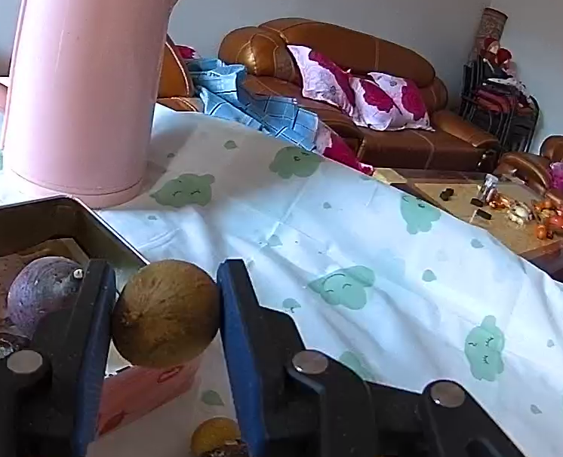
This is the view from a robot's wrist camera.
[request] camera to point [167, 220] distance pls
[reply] The depth is 39.2 centimeters.
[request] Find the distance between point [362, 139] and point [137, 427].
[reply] ~228.7 centimeters
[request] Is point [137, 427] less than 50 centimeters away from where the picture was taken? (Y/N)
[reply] Y
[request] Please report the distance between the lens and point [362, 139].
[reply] Estimated at 237.9 centimeters.
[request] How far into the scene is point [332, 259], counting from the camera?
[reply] 41.3 centimeters, roughly.
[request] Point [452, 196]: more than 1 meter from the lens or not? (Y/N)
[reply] Y
